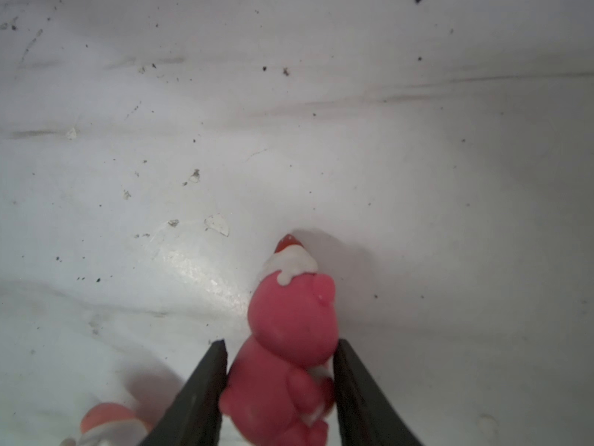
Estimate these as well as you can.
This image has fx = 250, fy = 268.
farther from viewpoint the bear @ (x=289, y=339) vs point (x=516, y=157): point (x=516, y=157)
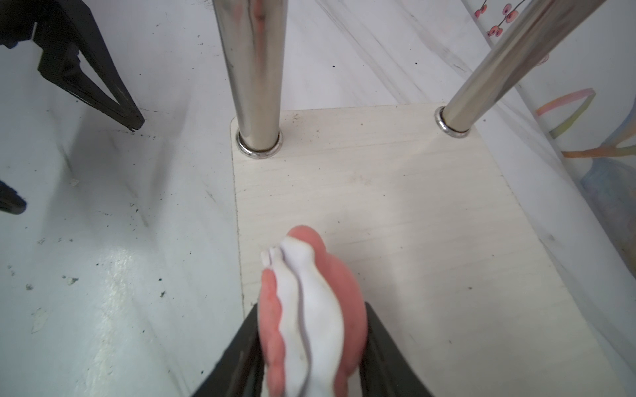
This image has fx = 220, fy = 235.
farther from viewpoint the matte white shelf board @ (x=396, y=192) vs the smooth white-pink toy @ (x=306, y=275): matte white shelf board
